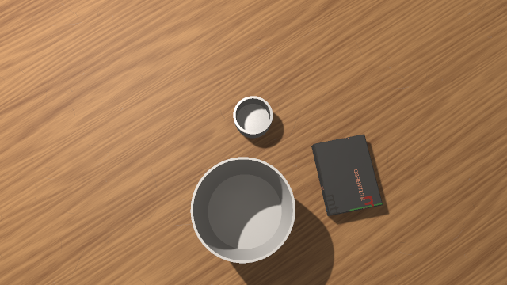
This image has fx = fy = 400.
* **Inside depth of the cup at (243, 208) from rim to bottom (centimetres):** 5.4
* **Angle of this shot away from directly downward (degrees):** 11
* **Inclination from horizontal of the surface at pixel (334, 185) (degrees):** 0
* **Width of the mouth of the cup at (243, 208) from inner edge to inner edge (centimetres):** 6.5
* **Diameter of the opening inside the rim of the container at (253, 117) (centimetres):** 2.7
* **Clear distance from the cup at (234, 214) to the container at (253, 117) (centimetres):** 2.6
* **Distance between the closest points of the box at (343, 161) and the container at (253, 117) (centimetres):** 3.7
